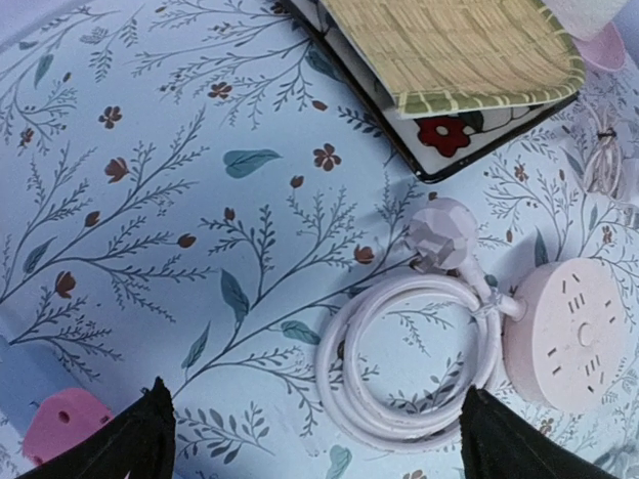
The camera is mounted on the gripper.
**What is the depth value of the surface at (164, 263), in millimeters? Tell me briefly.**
Relative to the camera, the surface at (164, 263) sits at a depth of 175 mm.

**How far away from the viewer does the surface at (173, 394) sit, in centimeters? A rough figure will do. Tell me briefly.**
From the lens, the surface at (173, 394) is about 16 cm away.

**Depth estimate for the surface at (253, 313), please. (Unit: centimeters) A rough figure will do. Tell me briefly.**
The camera is separated from the surface at (253, 313) by 18 cm.

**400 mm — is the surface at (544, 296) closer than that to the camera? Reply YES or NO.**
YES

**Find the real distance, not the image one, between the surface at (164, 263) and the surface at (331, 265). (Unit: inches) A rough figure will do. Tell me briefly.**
Measured point to point, the surface at (164, 263) and the surface at (331, 265) are 4 in apart.

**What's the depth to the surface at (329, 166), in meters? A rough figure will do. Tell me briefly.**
The surface at (329, 166) appears at a camera distance of 0.20 m.

